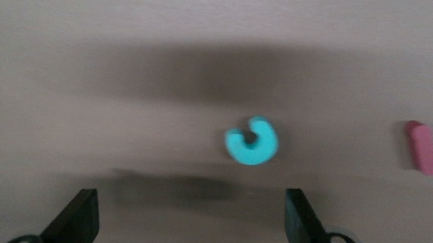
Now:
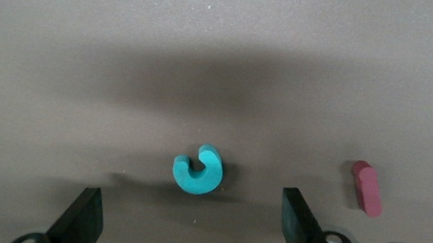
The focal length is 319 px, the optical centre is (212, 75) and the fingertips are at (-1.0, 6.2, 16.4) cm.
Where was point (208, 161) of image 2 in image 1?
[261, 131]
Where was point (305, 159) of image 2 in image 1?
[356, 124]
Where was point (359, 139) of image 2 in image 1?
[408, 101]
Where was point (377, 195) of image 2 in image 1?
out of view
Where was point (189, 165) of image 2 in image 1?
[243, 137]
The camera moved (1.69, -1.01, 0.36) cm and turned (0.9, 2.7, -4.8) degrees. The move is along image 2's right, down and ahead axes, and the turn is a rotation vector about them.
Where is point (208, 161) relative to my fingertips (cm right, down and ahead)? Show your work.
In image 1: (261, 131)
Lens distortion: small
Without the rotation = (261, 131) rotated by (-0.9, -2.7, 4.8) degrees = (241, 139)
Disparity in x = 241 - 208 = 33 px
Pixels from centre = 241 - 212 = 29 px
Depth = (focal length * move right - pixels from centre * move ahead) / disparity = (319 * 1.69 - 29 * 0.36) / 33 = (539.11 - 10.44) / 33 = 528.67 / 33 = 16.0 cm
Right of the camera = (x - centre x) * depth / focal length = (208 - 212) * 16.0 / 319 = -0.2 cm
Down from the camera = (y - centre y) * depth / focal length = (161 - 75) * 16.0 / 319 = 4.3 cm
From the fingertips = (right, down, depth) - fingertips = (-0.2, 4.3, 16.0) - (-1.0, 6.2, 16.4) = (0.8, -1.9, -0.4) cm
If I closed now, would that point be between the fingertips? no
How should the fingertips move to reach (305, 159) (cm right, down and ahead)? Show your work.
In image 1: (356, 124)
Lens distortion: small
Without the rotation = (356, 124) rotated by (-0.9, -2.7, 4.8) degrees = (334, 139)
Disparity in x = 334 - 305 = 29 px
Pixels from centre = 334 - 212 = 122 px
Depth = (focal length * move right - pixels from centre * move ahead) / disparity = (319 * 1.69 - 122 * 0.36) / 29 = (539.11 - 43.92) / 29 = 495.19 / 29 = 17.1 cm
Right of the camera = (x - centre x) * depth / focal length = (305 - 212) * 17.1 / 319 = 5.0 cm
Down from the camera = (y - centre y) * depth / focal length = (159 - 75) * 17.1 / 319 = 4.5 cm
From the fingertips = (right, down, depth) - fingertips = (5.0, 4.5, 17.1) - (-1.0, 6.2, 16.4) = (6.0, -1.7, 0.7) cm
If I closed now, would that point be between the fingertips? no
